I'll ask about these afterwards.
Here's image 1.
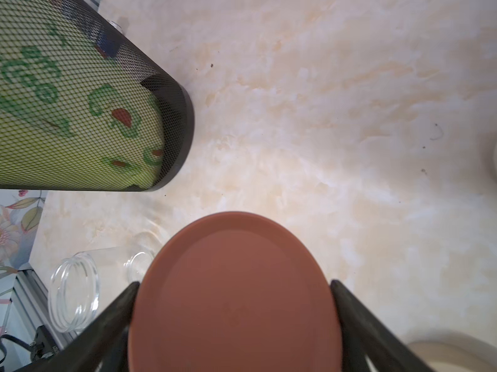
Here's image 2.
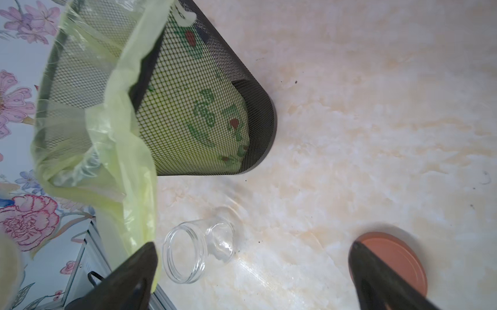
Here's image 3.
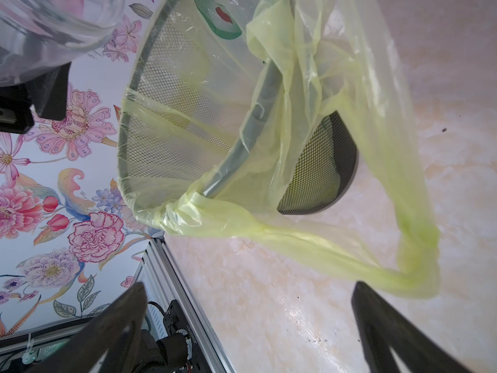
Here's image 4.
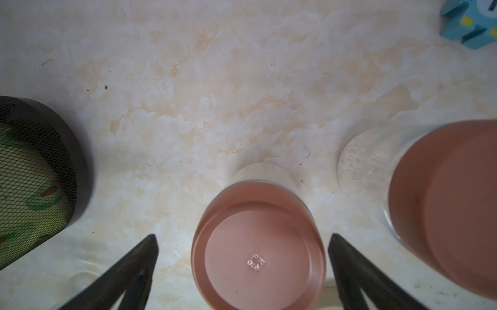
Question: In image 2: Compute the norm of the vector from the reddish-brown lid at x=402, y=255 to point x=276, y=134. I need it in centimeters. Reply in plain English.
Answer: approx 24.2 centimetres

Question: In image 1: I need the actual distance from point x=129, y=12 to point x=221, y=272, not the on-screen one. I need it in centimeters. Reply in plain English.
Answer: The distance is about 58.6 centimetres.

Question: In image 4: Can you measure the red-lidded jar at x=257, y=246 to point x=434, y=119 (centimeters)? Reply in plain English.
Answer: Around 22.3 centimetres.

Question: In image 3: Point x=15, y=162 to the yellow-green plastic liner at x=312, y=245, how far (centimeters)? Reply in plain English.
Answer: They're about 58.2 centimetres apart.

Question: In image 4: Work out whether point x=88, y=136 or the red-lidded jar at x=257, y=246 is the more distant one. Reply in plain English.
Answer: Looks like point x=88, y=136.

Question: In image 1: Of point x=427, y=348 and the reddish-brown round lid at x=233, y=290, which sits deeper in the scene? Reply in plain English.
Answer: Point x=427, y=348 is deeper.

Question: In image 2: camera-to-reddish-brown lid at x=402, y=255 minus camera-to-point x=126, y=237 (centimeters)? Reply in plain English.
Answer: It's 9.5 centimetres farther away.

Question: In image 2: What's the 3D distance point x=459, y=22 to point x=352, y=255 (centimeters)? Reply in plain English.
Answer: About 35.4 centimetres apart.

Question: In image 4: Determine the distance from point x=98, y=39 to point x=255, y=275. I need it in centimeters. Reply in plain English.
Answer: They're about 31.7 centimetres apart.

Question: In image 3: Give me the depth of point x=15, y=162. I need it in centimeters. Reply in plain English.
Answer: It's 41.3 centimetres away.

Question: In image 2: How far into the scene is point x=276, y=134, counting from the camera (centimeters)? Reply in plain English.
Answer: Roughly 37.0 centimetres from the viewpoint.

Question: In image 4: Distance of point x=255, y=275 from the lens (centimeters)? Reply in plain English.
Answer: Close to 10.1 centimetres.

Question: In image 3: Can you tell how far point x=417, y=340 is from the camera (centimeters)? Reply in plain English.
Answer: Around 6.5 centimetres.

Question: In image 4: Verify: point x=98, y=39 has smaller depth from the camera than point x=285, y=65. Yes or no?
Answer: No.

